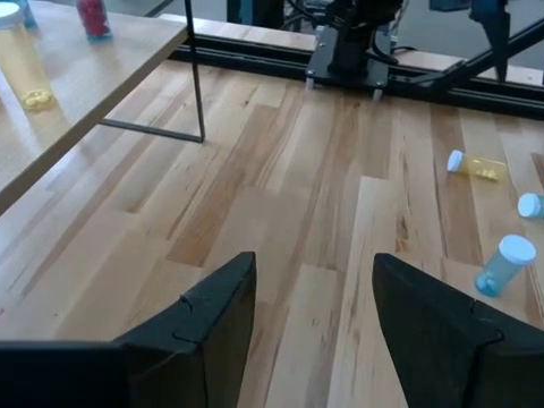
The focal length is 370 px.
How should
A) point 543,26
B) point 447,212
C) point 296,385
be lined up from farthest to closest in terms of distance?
point 543,26, point 447,212, point 296,385

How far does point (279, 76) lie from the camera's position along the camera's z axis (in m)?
0.600

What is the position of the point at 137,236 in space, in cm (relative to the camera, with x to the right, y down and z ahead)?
(-13.3, 3.2, 36.9)

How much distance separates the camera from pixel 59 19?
360 millimetres

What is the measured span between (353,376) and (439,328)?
9.32 inches

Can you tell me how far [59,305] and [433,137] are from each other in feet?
1.557

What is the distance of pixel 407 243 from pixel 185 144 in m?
0.293

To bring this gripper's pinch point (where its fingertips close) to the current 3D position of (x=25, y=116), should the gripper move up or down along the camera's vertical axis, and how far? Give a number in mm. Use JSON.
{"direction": "up", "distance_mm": 79}

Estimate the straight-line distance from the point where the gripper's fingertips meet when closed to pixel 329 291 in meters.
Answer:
0.230

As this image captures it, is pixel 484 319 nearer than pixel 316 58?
Yes

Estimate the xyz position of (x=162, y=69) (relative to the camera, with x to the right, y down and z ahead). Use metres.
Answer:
(-0.178, -0.220, 0.608)

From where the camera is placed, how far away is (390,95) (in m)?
0.569

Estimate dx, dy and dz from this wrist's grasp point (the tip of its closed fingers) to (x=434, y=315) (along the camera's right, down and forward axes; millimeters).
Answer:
(17, 2, -38)

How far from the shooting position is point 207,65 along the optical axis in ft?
2.039

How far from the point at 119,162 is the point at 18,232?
0.128 metres

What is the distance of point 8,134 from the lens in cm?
24.0

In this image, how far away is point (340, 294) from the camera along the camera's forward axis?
0.327 metres

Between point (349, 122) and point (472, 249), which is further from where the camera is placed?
point (349, 122)

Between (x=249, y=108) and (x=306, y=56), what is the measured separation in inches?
6.60

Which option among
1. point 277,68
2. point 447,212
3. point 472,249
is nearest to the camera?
point 472,249

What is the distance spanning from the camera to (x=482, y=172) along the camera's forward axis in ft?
1.439

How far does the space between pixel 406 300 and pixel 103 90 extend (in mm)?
275

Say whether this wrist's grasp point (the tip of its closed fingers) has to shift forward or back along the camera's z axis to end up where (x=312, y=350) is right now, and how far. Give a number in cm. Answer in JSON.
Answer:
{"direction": "forward", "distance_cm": 18.2}

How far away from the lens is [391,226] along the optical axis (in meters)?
0.384

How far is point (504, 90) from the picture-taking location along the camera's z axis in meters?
0.555

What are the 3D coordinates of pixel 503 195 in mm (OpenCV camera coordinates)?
(274, -10, 419)

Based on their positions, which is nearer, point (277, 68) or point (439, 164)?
point (439, 164)
